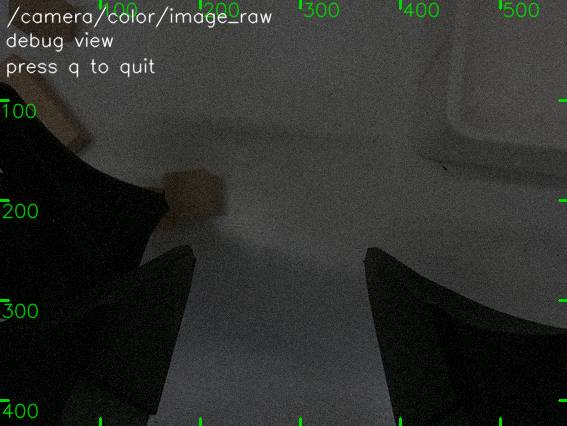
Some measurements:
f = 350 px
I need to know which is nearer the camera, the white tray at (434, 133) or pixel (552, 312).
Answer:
the white tray at (434, 133)
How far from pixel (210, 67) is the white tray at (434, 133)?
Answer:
7.0 inches
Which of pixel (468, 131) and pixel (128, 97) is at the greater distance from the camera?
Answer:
pixel (128, 97)
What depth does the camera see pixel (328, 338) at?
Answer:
9.9 inches
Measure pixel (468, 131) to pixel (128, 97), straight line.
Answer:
9.8 inches
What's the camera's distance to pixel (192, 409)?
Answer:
10.0 inches
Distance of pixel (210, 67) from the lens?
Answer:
10.8 inches
